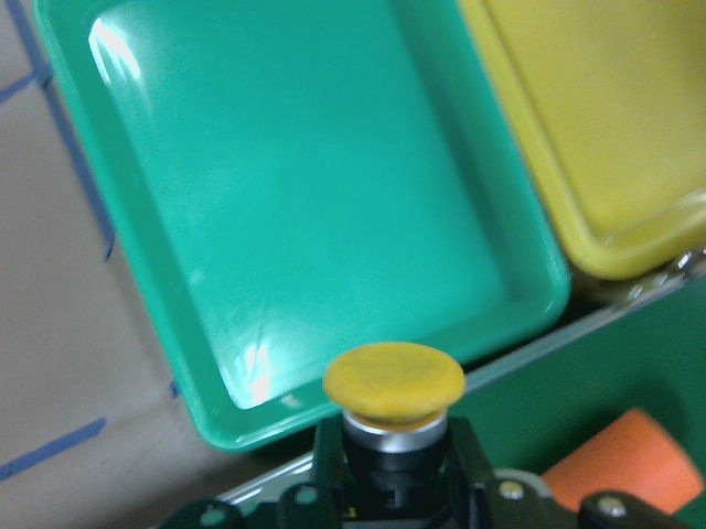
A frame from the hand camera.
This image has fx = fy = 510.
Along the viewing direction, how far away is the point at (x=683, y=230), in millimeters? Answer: 306 mm
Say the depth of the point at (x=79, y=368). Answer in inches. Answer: 14 in
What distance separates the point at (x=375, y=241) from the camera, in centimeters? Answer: 34 cm
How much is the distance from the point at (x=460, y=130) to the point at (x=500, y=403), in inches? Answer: 7 in
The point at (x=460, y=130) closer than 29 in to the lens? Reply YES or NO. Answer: YES
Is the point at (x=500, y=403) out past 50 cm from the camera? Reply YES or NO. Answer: NO
